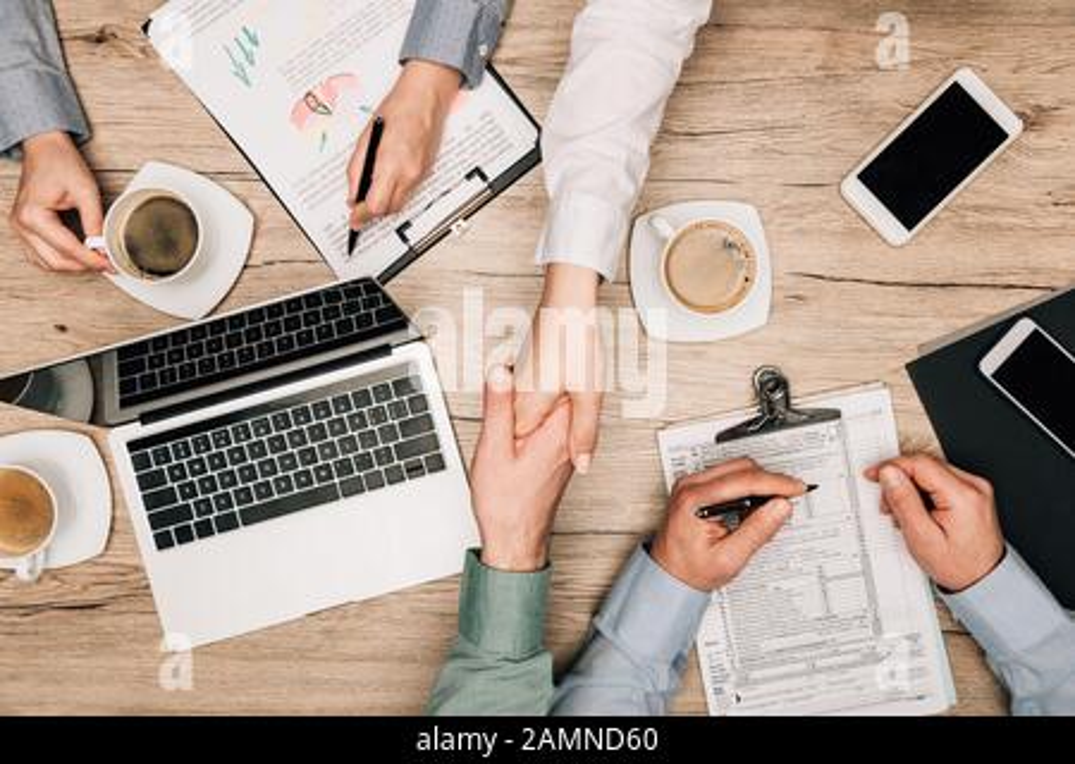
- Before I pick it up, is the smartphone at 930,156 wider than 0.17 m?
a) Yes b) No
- b
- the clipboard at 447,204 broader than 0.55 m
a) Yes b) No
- b
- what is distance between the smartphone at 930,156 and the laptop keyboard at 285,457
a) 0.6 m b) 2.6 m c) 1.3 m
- a
